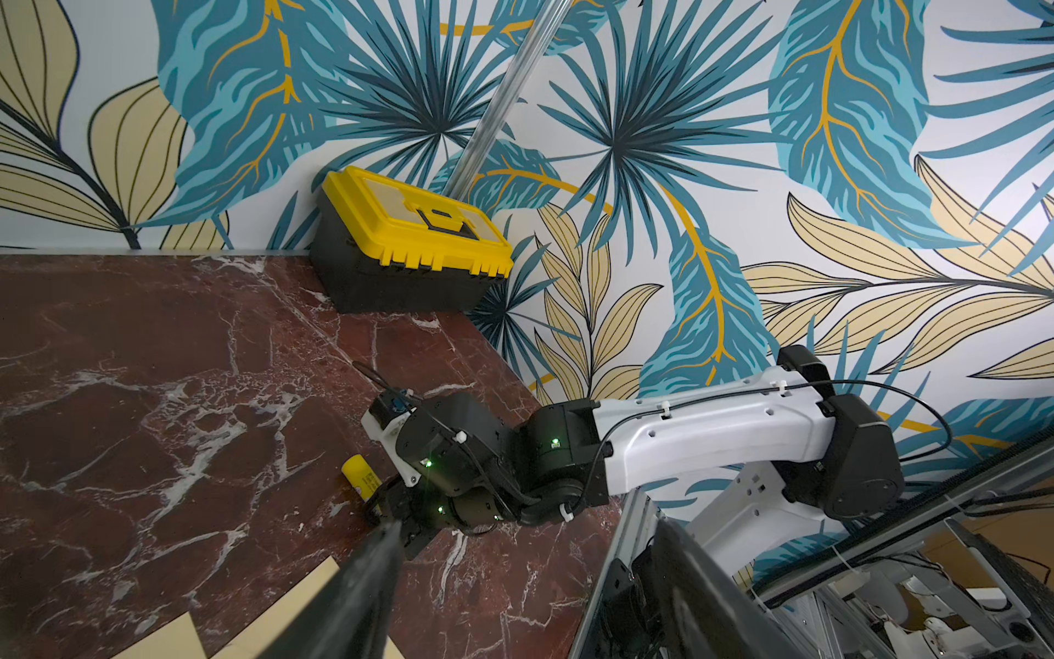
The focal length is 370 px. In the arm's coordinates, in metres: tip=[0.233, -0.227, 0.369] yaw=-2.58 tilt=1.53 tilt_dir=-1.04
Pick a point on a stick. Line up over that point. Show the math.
Stick: pixel (361, 473)
Going straight down, the gripper lands: below the picture
Error right in the picture ~ -0.002 m
Error up in the picture ~ 0.245 m
Picture right, in the arm's axes = (cos(yaw), sin(yaw)) = (cos(-2.58), sin(-2.58)) = (-0.846, -0.533)
Picture up, in the arm's axes = (-sin(yaw), cos(yaw)) = (0.533, -0.846)
Move = error right * picture right + error up * picture up = -0.002 * (-0.846, -0.533) + 0.245 * (0.533, -0.846) = (0.132, -0.206) m
New position = tip + move = (0.233, -0.227) + (0.132, -0.206) = (0.365, -0.433) m
Length of the move = sqrt(0.132**2 + (-0.206)**2) = 0.245 m
Lined up before the move (within 0.02 m)? 0.245 >= 0.02, so no
